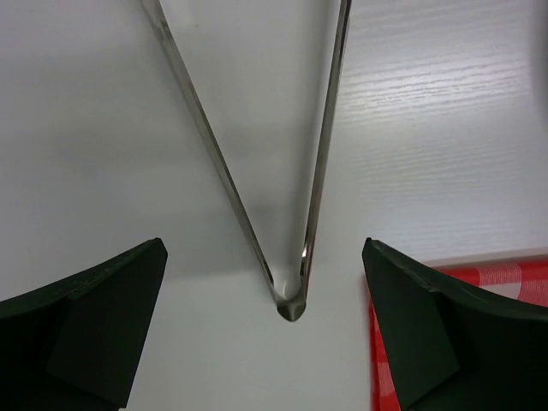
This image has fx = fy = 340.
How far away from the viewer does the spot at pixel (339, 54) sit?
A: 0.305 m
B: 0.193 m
B
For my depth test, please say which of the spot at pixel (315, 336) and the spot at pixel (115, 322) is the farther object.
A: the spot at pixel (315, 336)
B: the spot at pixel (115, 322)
A
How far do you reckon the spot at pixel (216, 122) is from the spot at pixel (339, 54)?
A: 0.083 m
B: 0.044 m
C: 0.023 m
A
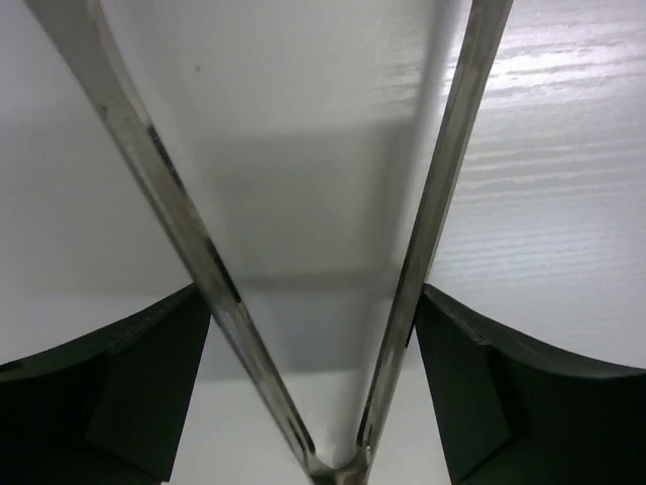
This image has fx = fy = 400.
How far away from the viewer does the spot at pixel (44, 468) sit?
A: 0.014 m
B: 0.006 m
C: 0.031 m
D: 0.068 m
D
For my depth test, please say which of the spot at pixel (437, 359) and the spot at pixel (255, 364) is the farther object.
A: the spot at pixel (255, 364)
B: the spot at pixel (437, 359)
A
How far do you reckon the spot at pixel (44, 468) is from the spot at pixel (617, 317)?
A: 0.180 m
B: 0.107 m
A
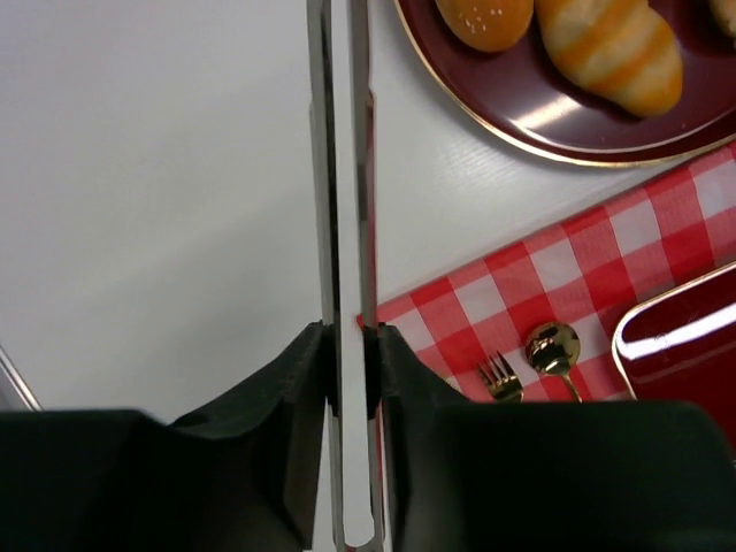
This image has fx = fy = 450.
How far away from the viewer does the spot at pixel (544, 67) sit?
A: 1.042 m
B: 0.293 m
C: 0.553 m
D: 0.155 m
B
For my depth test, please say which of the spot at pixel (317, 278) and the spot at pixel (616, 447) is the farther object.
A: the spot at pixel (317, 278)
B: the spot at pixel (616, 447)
A
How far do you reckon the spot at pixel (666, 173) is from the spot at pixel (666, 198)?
0.017 m.
